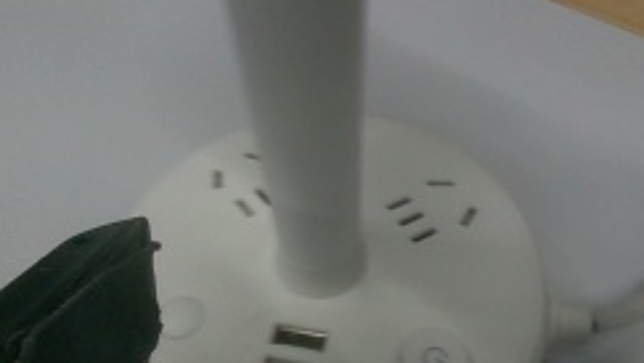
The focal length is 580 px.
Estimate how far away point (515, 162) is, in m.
0.21
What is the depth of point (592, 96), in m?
0.23
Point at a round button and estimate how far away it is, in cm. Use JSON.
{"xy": [433, 353], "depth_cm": 13.4}
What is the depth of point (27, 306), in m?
0.06
